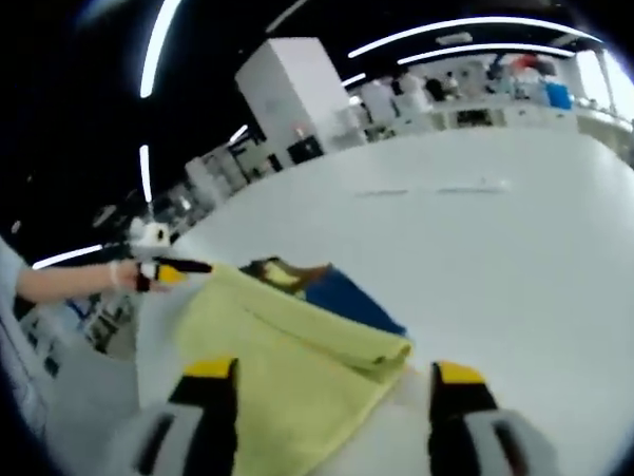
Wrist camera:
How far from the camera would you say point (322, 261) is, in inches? 11.6 in
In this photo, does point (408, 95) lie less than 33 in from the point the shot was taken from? No
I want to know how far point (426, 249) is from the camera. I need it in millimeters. 220 mm
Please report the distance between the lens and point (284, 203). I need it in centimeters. 65.5 cm
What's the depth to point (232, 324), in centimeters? 26.1 cm
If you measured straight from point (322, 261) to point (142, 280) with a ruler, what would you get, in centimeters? 36.7 cm
